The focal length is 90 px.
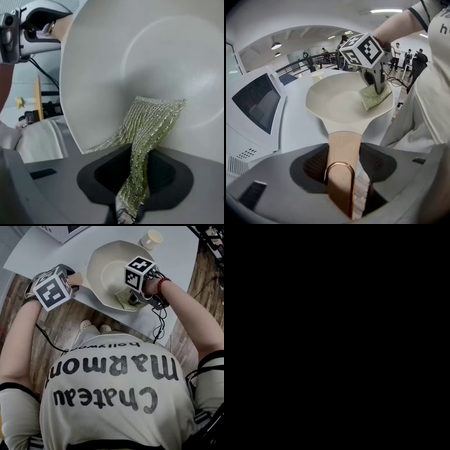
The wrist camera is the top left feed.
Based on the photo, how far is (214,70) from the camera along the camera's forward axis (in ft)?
0.172

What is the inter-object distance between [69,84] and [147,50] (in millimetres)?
136

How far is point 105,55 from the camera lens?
0.142 m

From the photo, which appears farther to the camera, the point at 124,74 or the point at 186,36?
the point at 124,74

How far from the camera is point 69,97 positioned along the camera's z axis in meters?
0.136

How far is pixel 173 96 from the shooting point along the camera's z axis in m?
0.099

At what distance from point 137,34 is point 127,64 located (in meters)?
0.058

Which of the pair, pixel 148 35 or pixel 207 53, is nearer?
pixel 207 53

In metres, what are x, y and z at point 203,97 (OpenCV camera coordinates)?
(0.117, -0.016, 0.073)

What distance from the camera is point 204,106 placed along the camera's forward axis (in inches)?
2.90

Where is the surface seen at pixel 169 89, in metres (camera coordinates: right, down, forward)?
(0.080, -0.032, 0.102)

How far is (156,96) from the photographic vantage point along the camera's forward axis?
11.5 centimetres

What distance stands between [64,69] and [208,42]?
215mm

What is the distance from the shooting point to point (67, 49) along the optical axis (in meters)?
0.117

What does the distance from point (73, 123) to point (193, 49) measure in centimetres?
20.3

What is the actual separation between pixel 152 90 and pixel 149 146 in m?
0.081

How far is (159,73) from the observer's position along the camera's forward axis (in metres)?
0.107

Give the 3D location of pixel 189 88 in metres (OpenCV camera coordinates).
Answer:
(0.102, -0.030, 0.083)

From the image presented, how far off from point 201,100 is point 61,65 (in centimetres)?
20.9

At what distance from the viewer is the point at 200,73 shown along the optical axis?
0.068m

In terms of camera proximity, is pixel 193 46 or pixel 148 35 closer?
pixel 193 46
